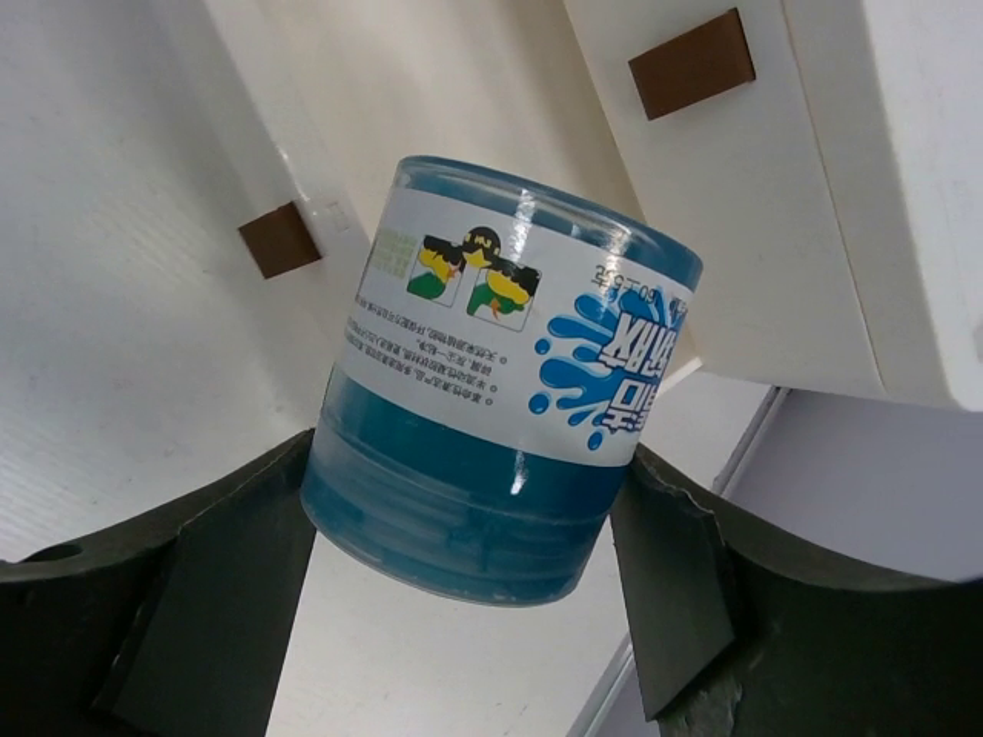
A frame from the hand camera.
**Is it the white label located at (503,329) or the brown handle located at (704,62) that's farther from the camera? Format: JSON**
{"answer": "brown handle"}

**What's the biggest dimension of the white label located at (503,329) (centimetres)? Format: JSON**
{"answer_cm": 5.8}

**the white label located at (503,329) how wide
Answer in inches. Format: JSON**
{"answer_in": 1.4}

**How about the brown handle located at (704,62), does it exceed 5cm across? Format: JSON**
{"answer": false}

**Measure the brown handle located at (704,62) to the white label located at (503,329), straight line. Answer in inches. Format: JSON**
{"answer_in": 5.1}

